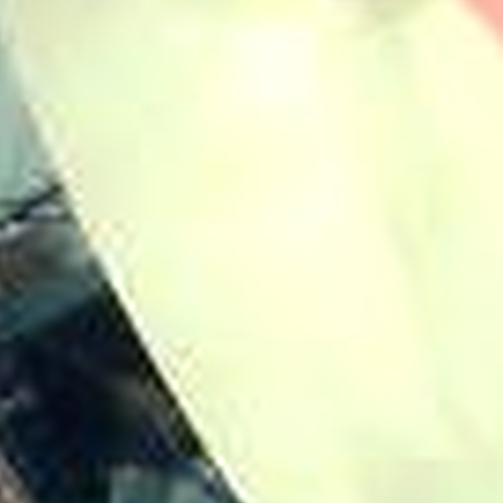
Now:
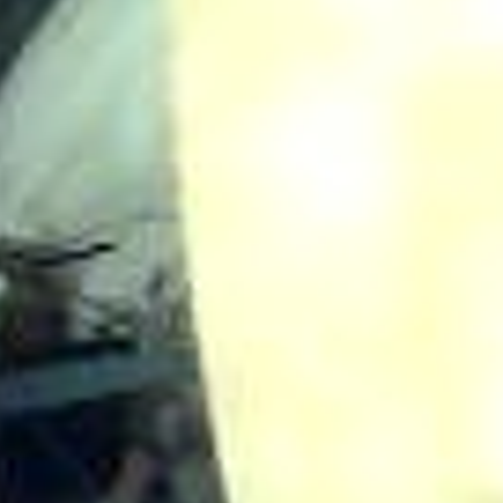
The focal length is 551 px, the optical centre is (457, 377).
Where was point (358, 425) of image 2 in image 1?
[111, 16]
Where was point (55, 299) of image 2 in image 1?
[55, 272]
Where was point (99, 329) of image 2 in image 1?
hidden
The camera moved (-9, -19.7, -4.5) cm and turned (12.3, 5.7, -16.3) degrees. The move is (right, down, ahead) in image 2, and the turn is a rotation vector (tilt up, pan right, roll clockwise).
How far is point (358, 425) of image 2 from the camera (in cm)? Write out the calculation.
Same point in image 1: (111, 16)
Lens distortion: too large to triangulate
Depth ≈ 27.8 cm
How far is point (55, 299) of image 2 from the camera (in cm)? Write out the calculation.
Same point in image 1: (55, 272)
Lens distortion: too large to triangulate
Depth ≈ 203.1 cm
